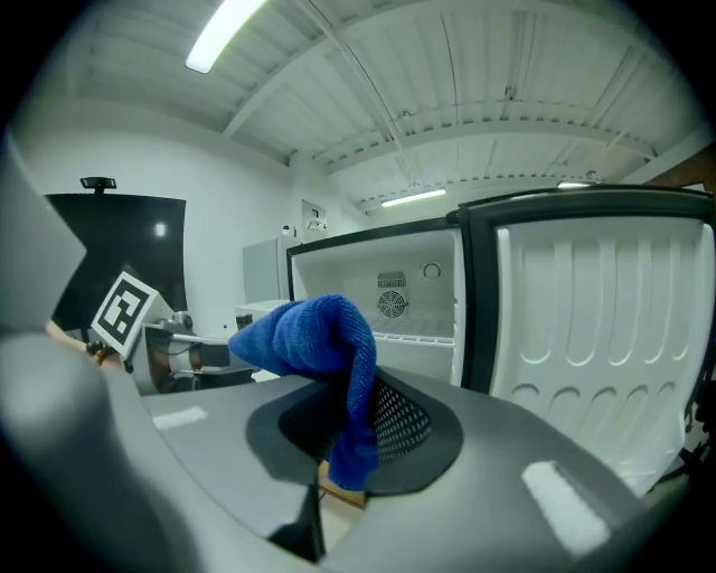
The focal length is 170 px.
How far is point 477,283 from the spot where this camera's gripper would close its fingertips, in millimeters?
173

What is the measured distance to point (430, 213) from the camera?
10.825ft

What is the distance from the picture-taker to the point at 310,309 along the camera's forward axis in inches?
3.27

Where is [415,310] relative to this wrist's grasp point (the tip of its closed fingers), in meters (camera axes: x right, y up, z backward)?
(0.165, -0.029, -0.372)

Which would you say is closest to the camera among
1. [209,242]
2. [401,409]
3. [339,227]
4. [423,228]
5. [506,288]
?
[401,409]

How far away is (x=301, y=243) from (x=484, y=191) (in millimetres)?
3478

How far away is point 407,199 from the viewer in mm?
2881

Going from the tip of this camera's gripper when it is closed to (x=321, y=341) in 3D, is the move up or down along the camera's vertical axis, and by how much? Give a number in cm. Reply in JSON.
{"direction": "up", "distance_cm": 2.3}

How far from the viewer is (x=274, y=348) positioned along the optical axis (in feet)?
0.290

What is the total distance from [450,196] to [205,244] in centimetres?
394.5

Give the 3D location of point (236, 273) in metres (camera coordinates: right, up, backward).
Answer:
(-1.204, 0.087, -1.415)

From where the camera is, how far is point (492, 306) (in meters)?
0.169

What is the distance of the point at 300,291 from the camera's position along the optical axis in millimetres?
425

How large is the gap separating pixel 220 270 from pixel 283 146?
1.802 meters

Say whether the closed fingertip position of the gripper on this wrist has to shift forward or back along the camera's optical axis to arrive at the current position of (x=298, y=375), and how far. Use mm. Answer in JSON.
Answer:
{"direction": "back", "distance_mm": 23}

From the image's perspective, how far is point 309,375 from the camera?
8.6 cm

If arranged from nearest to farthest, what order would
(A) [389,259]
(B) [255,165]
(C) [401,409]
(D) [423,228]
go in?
(C) [401,409], (D) [423,228], (A) [389,259], (B) [255,165]

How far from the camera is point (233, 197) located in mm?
1364

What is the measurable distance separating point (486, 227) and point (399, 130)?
2.425 metres

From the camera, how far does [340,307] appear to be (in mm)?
85

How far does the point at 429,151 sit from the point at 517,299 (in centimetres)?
280.8

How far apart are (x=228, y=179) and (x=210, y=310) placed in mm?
1301

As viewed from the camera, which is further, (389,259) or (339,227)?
(339,227)

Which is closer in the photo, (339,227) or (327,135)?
(327,135)

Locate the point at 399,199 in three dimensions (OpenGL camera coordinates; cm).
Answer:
(71.2, 153.8, -291.9)

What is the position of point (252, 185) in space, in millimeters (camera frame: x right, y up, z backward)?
(-1218, 1087, -1542)

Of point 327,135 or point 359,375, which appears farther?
point 327,135
